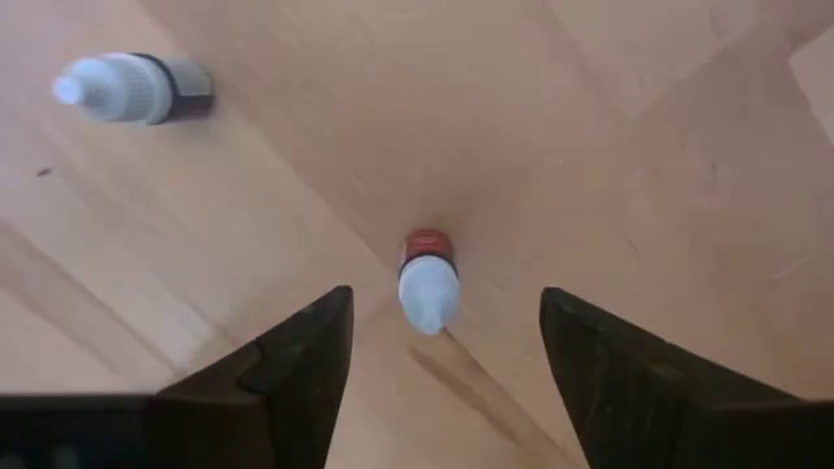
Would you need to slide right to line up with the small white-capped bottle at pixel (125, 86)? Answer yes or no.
No
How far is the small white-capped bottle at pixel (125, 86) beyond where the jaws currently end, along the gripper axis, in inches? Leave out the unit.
0.5
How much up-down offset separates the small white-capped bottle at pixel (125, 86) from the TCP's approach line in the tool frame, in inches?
up 2.1
